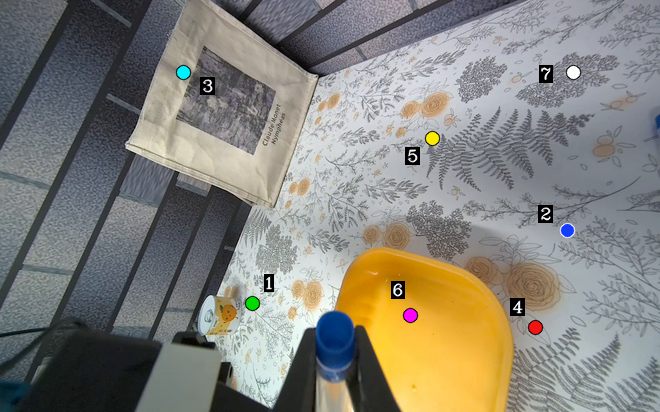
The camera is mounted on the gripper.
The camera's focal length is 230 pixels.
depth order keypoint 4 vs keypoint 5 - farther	keypoint 5
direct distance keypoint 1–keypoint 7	59 cm
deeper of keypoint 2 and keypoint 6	keypoint 6
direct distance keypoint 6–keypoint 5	22 cm
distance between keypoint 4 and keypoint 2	9 cm
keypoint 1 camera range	51 cm
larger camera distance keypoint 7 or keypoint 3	keypoint 3
